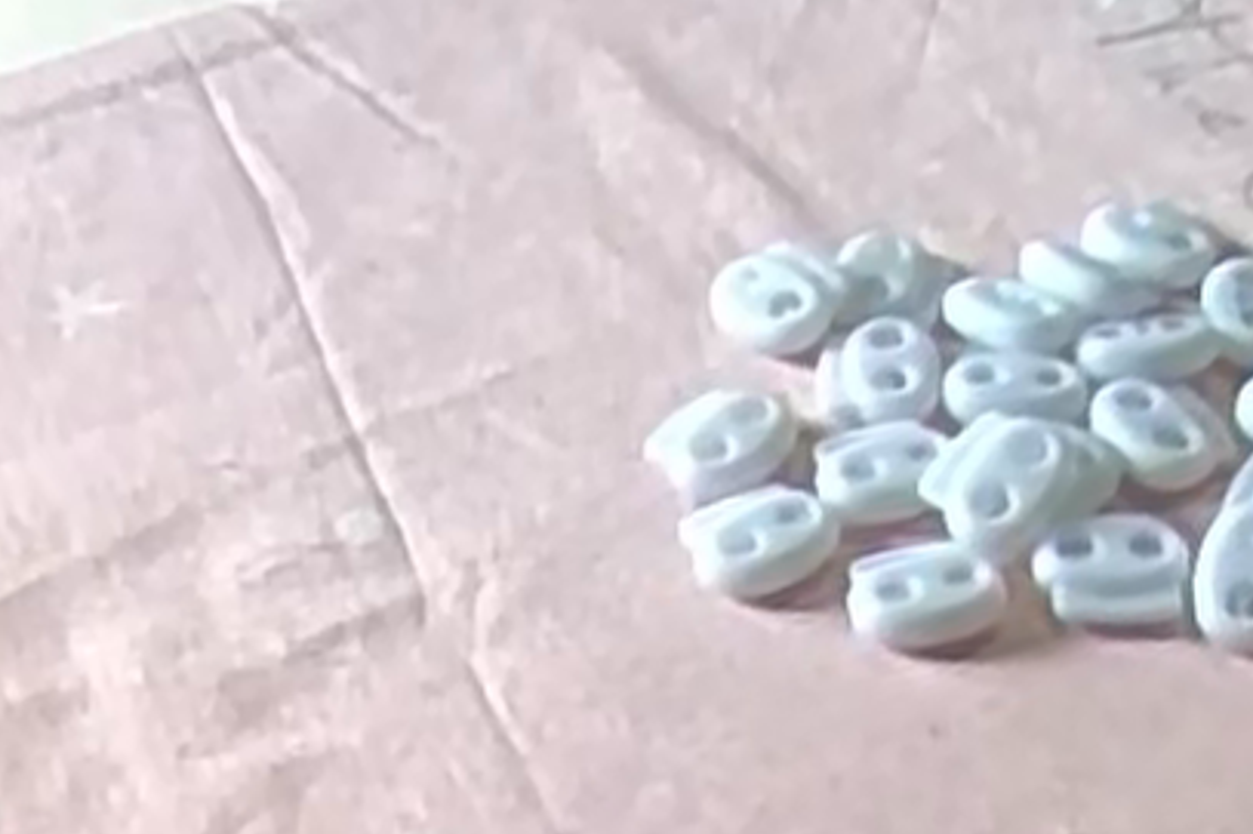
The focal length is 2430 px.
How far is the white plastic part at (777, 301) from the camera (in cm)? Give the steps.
Opposite edges: (709, 299), (845, 299)
Physical size ≈ 2.2 cm
Size in pixels = 845 - 709 = 136 px
Depth = focal length × physical size / size in pixels = 2430 × 2.2 / 136 = 39.3 cm
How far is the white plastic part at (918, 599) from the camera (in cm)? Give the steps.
Opposite edges: (846, 597), (1008, 597)
Physical size ≈ 2.3 cm
Size in pixels = 1008 - 846 = 162 px
Depth = focal length × physical size / size in pixels = 2430 × 2.3 / 162 = 34.5 cm
